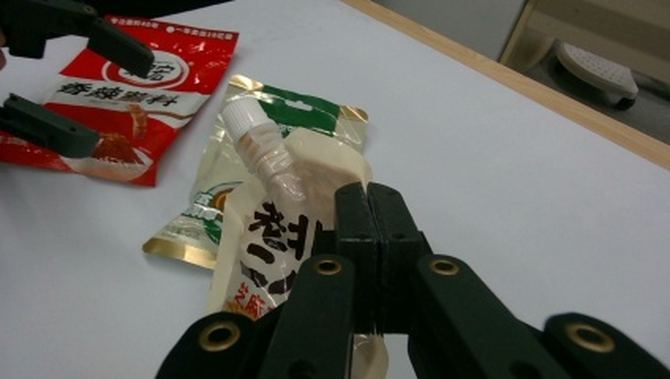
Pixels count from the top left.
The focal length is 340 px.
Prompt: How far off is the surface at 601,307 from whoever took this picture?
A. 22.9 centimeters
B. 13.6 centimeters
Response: A. 22.9 centimeters

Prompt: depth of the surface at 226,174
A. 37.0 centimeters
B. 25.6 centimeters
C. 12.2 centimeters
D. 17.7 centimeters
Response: B. 25.6 centimeters

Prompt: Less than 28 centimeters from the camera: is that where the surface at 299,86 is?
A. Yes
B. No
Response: B. No

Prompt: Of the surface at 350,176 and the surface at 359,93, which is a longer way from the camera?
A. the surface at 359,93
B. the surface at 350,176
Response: A. the surface at 359,93

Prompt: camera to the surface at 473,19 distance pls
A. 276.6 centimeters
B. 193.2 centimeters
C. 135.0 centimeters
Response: C. 135.0 centimeters

